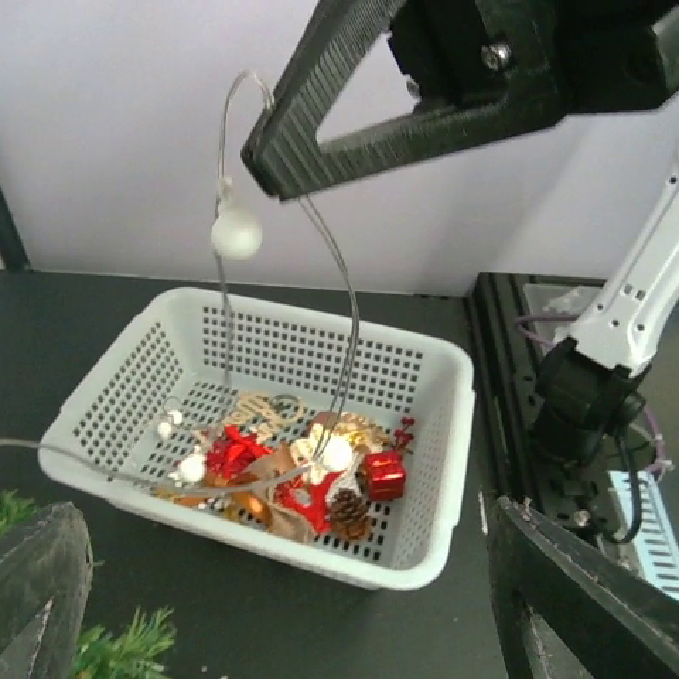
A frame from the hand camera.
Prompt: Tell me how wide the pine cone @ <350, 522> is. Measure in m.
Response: About 0.034 metres across.

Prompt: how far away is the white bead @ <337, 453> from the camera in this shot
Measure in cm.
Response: I'd estimate 55.3 centimetres.

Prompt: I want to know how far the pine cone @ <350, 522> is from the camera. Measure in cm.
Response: Roughly 50.5 centimetres.

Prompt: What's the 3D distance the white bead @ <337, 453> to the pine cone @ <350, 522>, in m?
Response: About 0.073 metres apart.

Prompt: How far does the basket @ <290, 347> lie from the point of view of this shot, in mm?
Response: Roughly 618 millimetres from the viewpoint.

